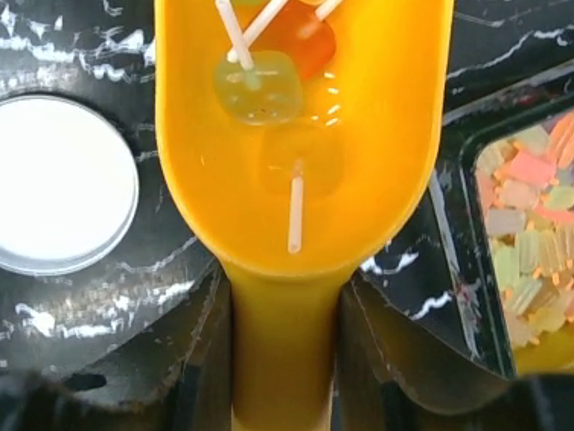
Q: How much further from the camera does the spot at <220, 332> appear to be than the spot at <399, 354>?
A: 21 mm
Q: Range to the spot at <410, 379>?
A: 78 mm
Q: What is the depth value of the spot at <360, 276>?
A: 126 mm
